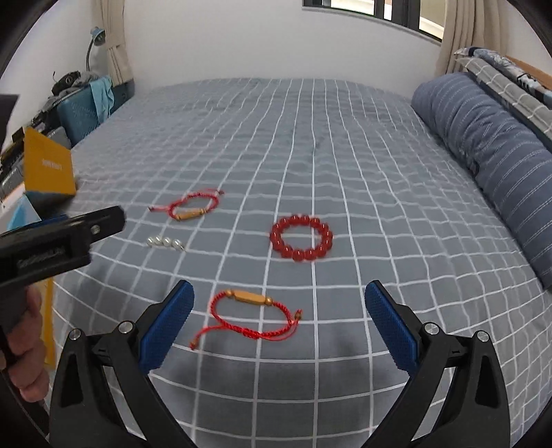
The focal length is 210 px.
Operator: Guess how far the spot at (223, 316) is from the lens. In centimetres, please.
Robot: 17.7
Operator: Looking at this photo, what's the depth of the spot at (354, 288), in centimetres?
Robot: 20.4
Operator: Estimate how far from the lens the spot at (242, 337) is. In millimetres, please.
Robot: 164
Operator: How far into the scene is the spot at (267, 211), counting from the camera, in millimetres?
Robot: 289
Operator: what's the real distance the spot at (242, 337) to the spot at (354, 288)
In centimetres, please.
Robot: 12.1
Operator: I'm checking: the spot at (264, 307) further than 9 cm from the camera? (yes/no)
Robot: Yes
